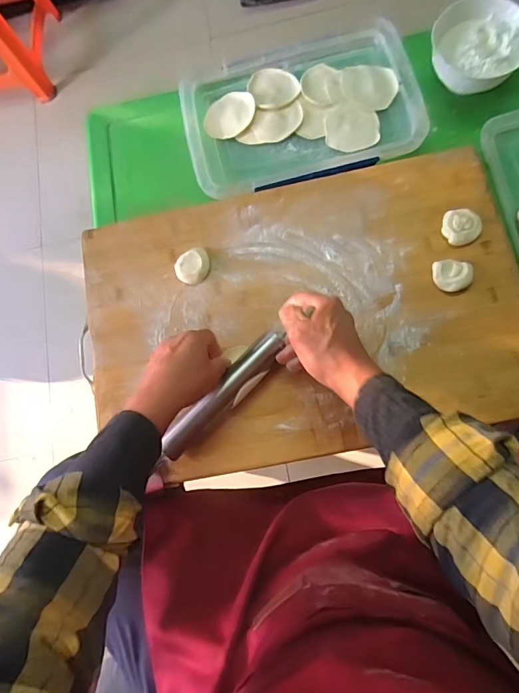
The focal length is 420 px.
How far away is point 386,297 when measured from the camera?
1.870 feet

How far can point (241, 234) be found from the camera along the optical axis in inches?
24.03

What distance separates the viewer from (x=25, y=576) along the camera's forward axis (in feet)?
0.997

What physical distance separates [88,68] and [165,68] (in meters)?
0.245

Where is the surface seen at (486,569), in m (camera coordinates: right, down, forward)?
(0.156, 0.153, 0.291)

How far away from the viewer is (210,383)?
47.6cm

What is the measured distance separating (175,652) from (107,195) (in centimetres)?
63.1

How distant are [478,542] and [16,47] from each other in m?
1.599

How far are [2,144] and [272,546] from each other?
137.6 centimetres

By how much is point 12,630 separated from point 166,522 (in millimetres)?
259

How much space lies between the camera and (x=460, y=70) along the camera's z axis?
59.4cm

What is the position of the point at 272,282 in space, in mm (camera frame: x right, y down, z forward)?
(18, -90, 591)

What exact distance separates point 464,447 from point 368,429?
0.090m

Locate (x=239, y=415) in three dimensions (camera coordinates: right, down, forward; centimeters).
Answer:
(-2.6, 9.0, 55.2)

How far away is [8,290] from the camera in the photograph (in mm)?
1286

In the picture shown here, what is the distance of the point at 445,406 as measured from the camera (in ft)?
1.765

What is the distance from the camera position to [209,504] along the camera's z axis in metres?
0.591

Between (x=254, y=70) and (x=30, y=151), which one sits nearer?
(x=254, y=70)

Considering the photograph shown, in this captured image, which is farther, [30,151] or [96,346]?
[30,151]

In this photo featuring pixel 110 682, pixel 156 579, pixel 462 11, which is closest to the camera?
pixel 156 579

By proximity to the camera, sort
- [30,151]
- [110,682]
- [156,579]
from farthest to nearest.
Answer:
[30,151] → [110,682] → [156,579]

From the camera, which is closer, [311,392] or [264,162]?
[311,392]

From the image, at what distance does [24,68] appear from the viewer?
1223mm
